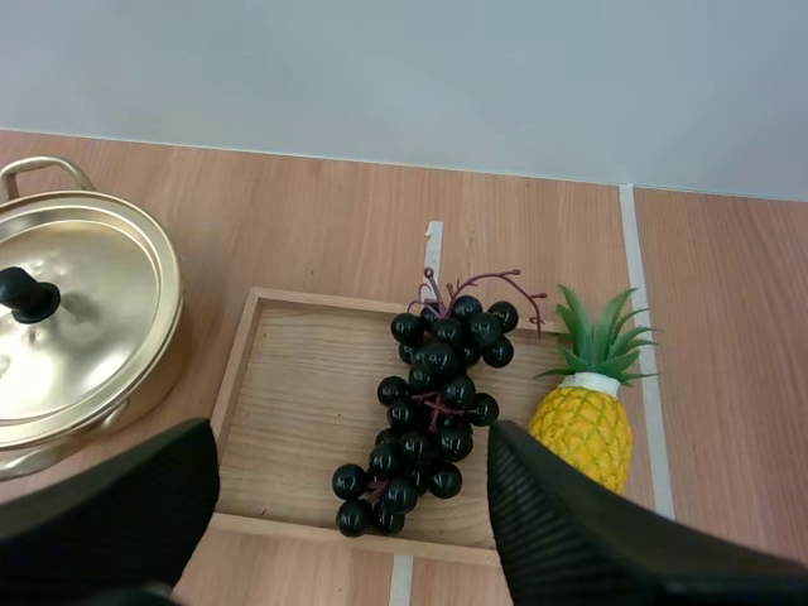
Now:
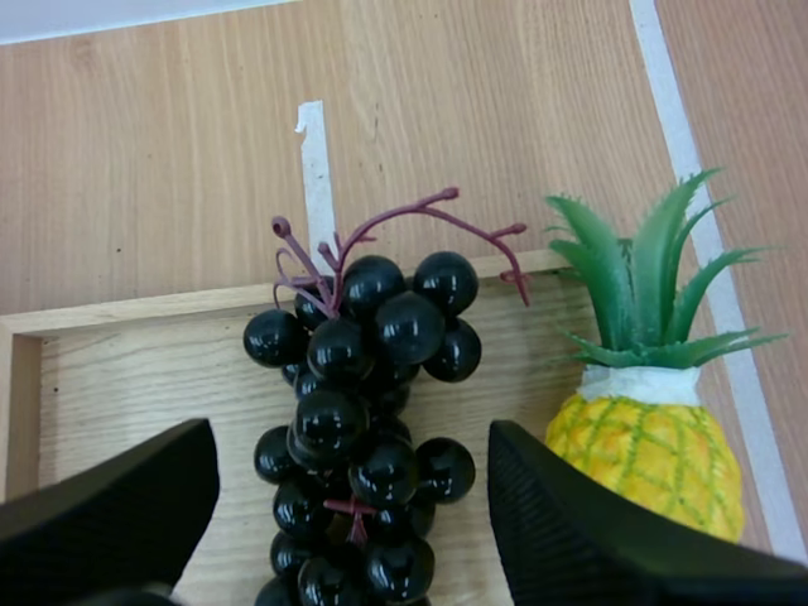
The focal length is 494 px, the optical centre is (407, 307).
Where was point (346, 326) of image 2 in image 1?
[454, 321]
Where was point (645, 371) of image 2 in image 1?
[592, 375]
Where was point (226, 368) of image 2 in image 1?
[362, 345]
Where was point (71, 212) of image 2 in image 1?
[289, 246]
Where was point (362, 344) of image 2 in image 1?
[460, 331]
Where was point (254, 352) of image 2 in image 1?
[396, 331]
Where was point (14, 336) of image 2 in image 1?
[258, 299]
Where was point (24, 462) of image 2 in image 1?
[242, 367]
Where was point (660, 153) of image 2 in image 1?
[626, 291]
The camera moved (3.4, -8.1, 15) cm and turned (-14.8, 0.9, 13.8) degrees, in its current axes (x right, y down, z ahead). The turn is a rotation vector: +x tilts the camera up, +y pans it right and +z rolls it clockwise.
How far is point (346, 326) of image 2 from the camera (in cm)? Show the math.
In image 1: (454, 321)
Lens distortion: small
Corrected for the turn = (454, 321) rotated by (14.8, -0.9, -13.8) degrees = (434, 181)
Shift in y = 181 - 326 = -145 px
Pixels from centre = 181 - 307 = -126 px
Depth = (focal length × move down - pixels from centre × move ahead) / shift = (494 × (-8.1) - (-126) × 15) / (-145) = (-4001.4 - (-1890)) / (-145) = -2111.4 / (-145) = 14.6 cm
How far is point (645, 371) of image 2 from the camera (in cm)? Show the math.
In image 1: (592, 375)
Lens distortion: small
Corrected for the turn = (592, 375) rotated by (14.8, -0.9, -13.8) degrees = (580, 202)
Shift in y = 202 - 371 = -169 px
Pixels from centre = 202 - 307 = -105 px
Depth = (focal length × move down - pixels from centre × move ahead) / shift = (494 × (-8.1) - (-105) × 15) / (-169) = (-4001.4 - (-1575)) / (-169) = -2426.4 / (-169) = 14.4 cm
